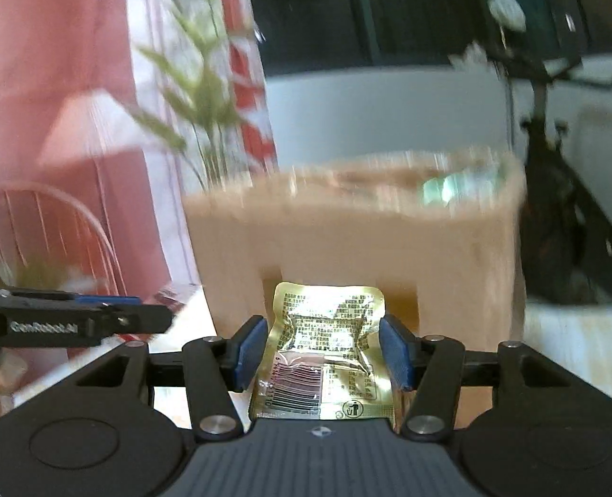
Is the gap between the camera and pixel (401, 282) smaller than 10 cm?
no

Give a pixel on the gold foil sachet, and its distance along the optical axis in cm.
(326, 352), 12 cm

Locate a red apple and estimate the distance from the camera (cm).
not in this picture

